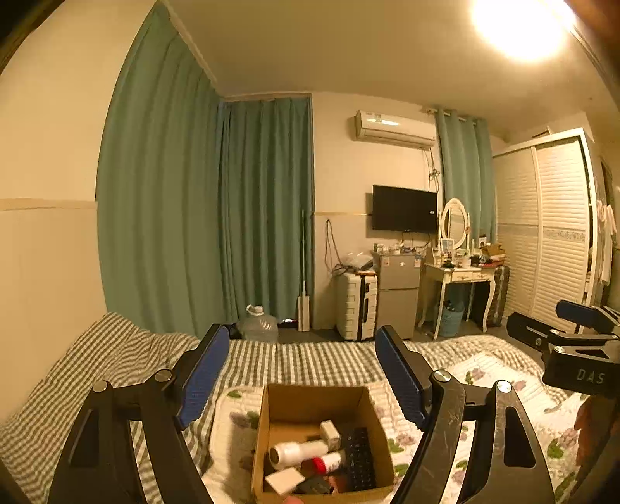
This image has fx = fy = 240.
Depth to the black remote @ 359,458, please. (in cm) Approximately 28.3 cm.
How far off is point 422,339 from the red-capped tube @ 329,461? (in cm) Estimated: 208.3 cm.
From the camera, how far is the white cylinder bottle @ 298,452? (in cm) 29.1 cm, roughly.
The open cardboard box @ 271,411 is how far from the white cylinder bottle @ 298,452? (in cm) About 12.4 cm.
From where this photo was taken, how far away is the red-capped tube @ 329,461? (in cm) Around 29.1 cm.
